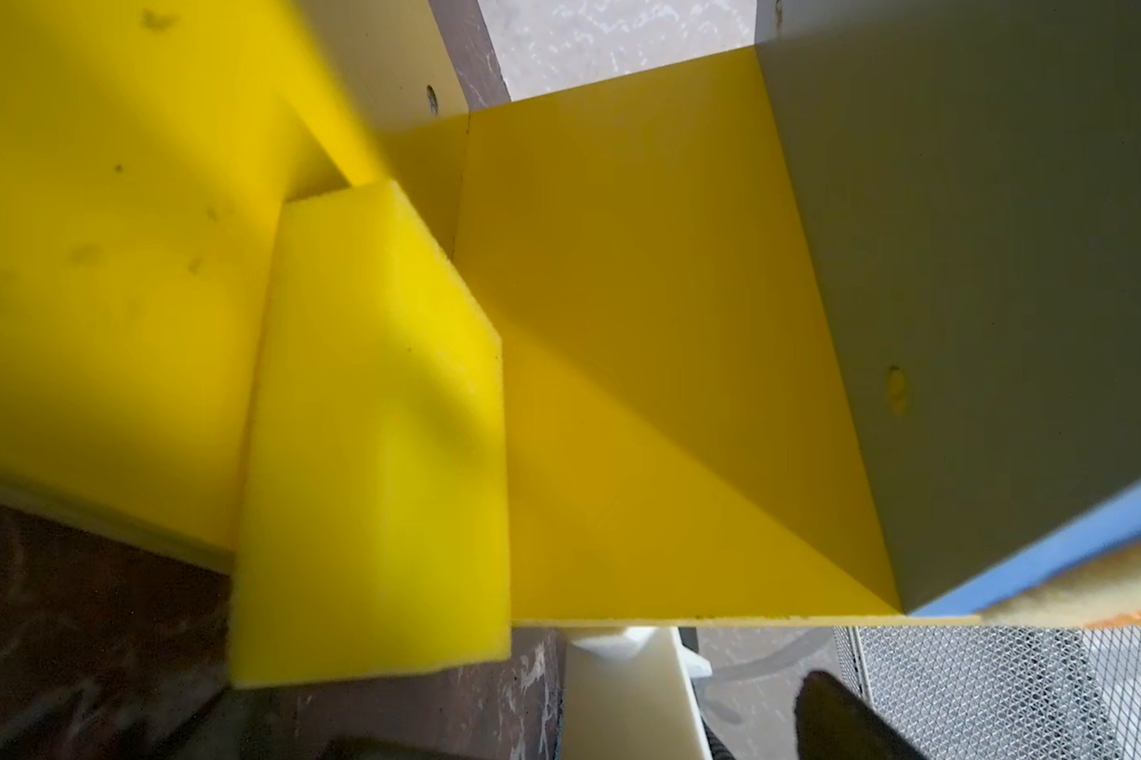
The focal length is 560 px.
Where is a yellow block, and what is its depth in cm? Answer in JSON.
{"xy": [371, 544], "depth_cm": 8.9}
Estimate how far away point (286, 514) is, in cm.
9.3
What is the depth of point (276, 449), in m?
0.097
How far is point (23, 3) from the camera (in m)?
0.071
